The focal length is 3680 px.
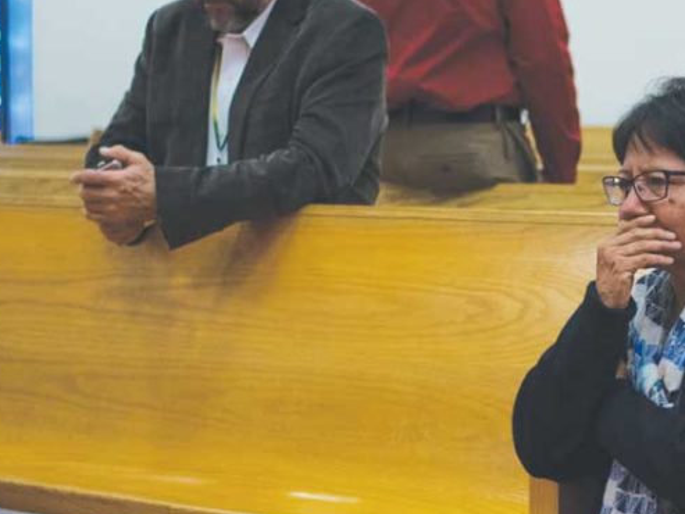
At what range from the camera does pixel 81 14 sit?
18811 mm

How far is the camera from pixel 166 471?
252 inches

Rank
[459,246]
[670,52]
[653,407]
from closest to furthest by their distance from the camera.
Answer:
1. [653,407]
2. [459,246]
3. [670,52]

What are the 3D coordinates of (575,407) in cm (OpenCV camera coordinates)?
(27, 18, 427)

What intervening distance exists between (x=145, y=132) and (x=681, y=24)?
11.7 meters

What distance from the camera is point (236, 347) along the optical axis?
21.6 feet

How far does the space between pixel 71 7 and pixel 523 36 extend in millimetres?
10256

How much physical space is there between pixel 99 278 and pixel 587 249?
1379mm

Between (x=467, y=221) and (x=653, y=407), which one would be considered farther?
(x=467, y=221)

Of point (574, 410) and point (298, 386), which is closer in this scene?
point (574, 410)

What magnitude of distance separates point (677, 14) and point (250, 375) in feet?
41.0

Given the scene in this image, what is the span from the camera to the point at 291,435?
6.39 meters

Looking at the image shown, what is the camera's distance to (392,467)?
613 cm

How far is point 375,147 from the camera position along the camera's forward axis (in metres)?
7.13

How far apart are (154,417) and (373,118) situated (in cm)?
69

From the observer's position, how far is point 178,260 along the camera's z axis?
6.75 m

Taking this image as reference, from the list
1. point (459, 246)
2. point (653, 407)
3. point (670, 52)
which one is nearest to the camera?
point (653, 407)

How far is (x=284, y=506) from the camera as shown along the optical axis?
5.75 meters

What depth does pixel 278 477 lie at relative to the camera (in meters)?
6.28

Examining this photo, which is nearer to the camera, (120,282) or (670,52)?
(120,282)

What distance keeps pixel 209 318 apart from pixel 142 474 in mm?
420

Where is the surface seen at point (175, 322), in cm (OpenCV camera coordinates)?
(-30, 12, 673)

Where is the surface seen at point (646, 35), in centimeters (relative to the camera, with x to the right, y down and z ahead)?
(157, -114, 1896)
